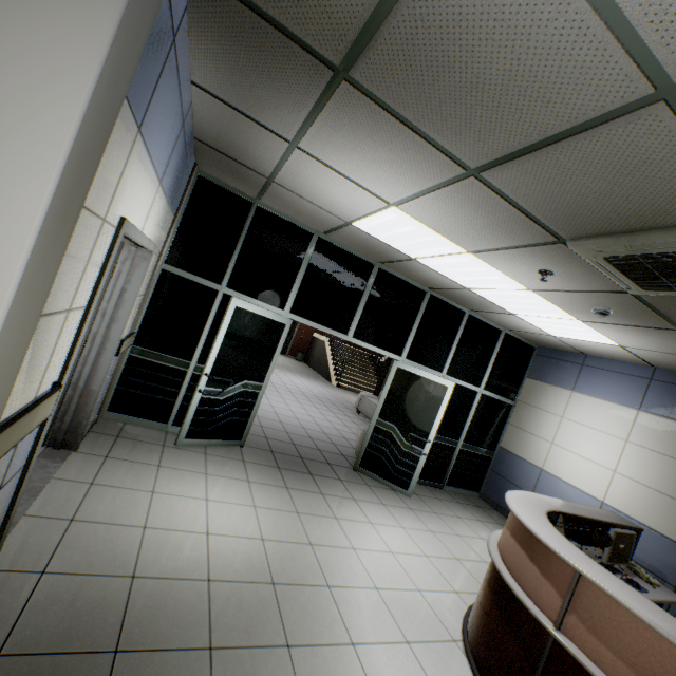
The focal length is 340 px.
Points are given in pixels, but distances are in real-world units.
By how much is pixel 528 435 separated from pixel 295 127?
21.4ft

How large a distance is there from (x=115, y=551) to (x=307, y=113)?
10.8 feet

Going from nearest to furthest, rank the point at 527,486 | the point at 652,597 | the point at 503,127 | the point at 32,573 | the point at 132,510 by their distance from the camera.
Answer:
1. the point at 503,127
2. the point at 32,573
3. the point at 132,510
4. the point at 652,597
5. the point at 527,486

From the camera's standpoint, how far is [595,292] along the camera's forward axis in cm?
328

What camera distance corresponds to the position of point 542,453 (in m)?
6.09

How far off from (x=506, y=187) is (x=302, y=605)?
3313mm

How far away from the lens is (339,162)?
2699 mm

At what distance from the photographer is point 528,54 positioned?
1327 mm

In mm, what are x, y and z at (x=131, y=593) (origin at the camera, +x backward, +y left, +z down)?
(-2141, 1308, 1616)

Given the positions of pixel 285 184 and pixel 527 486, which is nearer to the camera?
pixel 285 184

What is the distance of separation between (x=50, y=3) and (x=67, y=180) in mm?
497

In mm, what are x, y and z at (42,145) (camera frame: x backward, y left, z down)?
(-1071, 936, -611)

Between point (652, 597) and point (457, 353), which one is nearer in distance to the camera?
point (652, 597)

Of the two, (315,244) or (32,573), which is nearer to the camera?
(32,573)

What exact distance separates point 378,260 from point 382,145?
287cm

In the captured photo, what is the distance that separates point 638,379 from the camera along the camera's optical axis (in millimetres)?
5227

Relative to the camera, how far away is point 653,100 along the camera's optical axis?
1.33 metres

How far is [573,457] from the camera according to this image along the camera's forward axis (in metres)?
5.64

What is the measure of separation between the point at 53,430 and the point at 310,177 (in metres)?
3.43

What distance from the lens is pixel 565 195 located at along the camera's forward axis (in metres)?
2.06

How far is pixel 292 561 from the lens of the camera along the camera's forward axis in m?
2.97

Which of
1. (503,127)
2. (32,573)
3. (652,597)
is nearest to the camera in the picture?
(503,127)

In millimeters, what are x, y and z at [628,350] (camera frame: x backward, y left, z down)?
(-4727, -4069, 170)
